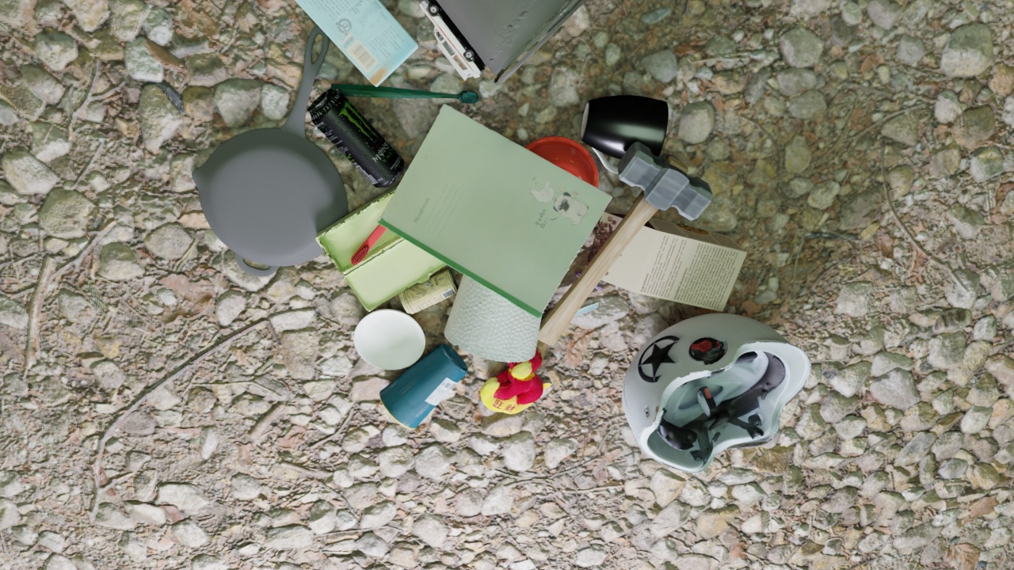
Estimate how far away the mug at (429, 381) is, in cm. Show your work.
Edge pixels: (391, 415), (461, 357)
Physical size ≈ 13.6 cm
Size in pixels = √((461 - 391)² + (415 - 357)²) = 91 px
Focal length ≈ 730 px
Distance from the camera = focal length × physical size / size in pixels = 730 × 13.6 / 91 = 109.1 cm
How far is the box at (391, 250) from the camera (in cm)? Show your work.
Edge pixels: (354, 211), (407, 288)
Physical size ≈ 13.0 cm
Size in pixels = √((407 - 354)² + (288 - 211)²) = 93 px
Distance from the camera = focal length × physical size / size in pixels = 730 × 13.0 / 93 = 102.0 cm
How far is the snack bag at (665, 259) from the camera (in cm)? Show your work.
Edge pixels: (623, 251), (737, 278)
Physical size ≈ 16.8 cm
Size in pixels = √((737 - 623)² + (278 - 251)²) = 117 px
Distance from the camera = focal length × physical size / size in pixels = 730 × 16.8 / 117 = 104.8 cm
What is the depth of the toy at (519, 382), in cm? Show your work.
Edge pixels: (481, 403), (542, 355)
Physical size ≈ 11.6 cm
Size in pixels = √((542 - 481)² + (403 - 355)²) = 78 px
Distance from the camera = focal length × physical size / size in pixels = 730 × 11.6 / 78 = 108.6 cm
